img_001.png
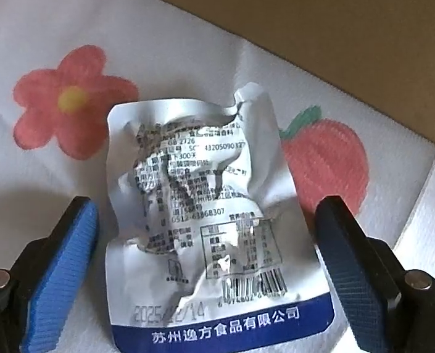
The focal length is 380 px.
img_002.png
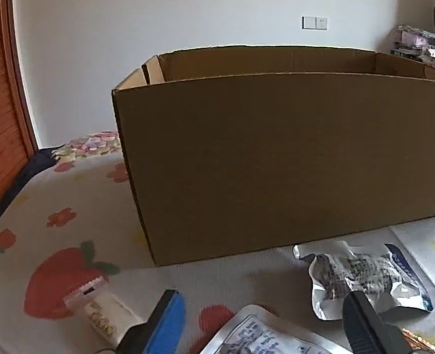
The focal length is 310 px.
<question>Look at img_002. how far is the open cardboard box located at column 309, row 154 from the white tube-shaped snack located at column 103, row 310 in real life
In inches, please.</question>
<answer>Just about 6.0 inches.</answer>
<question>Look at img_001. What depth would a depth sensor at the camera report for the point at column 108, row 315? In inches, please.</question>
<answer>I'd say 4.4 inches.</answer>
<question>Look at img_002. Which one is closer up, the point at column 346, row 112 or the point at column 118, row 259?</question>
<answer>It looks like the point at column 346, row 112 is nearer.</answer>
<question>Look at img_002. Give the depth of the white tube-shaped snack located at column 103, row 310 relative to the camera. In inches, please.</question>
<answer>I'd estimate 6.2 inches.</answer>
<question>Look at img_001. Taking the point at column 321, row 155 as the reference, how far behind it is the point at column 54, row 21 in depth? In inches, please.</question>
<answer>1.1 inches more distance.</answer>
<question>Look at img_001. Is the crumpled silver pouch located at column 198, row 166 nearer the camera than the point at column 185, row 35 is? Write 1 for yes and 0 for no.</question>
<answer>1</answer>
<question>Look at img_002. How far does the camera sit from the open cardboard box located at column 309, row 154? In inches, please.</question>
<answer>It's roughly 7.0 inches from the lens.</answer>
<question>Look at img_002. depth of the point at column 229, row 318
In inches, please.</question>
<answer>Estimated at 6.4 inches.</answer>
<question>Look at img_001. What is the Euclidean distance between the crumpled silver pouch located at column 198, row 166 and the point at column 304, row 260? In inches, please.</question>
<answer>Estimated: 1.7 inches.</answer>
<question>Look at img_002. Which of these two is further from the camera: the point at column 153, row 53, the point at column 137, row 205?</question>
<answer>Probably the point at column 153, row 53.</answer>
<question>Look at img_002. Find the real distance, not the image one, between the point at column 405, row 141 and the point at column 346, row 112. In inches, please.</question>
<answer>Roughly 2.2 inches.</answer>
